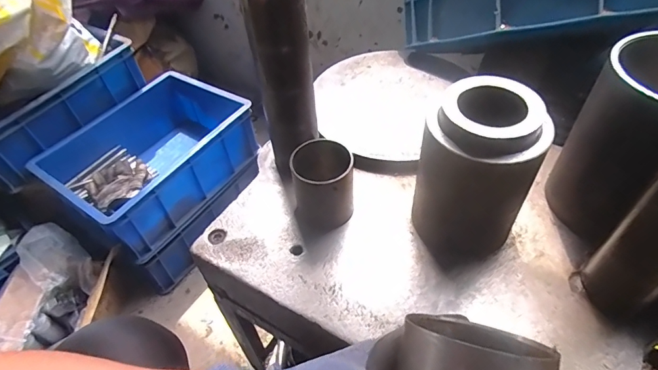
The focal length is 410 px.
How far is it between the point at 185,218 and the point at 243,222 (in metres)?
0.43

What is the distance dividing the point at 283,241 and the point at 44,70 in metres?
0.73

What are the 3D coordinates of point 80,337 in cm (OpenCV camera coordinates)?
(-23.1, 14.2, 37.9)

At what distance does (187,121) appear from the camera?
109.0 cm

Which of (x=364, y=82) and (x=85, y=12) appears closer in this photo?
(x=364, y=82)

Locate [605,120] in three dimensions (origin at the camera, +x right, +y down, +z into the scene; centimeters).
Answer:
(27.7, -6.5, 40.8)

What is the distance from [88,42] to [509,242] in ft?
3.27

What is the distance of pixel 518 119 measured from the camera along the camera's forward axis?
349 mm

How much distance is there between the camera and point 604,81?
39.7 centimetres

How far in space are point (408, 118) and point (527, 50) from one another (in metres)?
0.25

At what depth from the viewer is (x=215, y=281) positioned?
0.51 m

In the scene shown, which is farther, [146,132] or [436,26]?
[146,132]

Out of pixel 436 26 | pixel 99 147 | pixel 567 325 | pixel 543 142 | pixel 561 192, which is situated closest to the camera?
pixel 543 142

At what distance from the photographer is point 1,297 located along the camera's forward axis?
0.85 metres

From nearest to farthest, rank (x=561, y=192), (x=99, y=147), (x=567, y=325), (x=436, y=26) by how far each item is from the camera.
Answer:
(x=567, y=325) < (x=561, y=192) < (x=436, y=26) < (x=99, y=147)

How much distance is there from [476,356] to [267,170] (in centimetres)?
39.8

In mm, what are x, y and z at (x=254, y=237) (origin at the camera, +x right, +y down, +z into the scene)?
(-90, 63, 495)

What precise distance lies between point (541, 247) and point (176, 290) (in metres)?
0.79

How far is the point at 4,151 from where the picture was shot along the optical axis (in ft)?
2.69

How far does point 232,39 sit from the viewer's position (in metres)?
1.36

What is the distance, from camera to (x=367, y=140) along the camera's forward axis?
1.859 feet

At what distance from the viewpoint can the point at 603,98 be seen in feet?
1.32
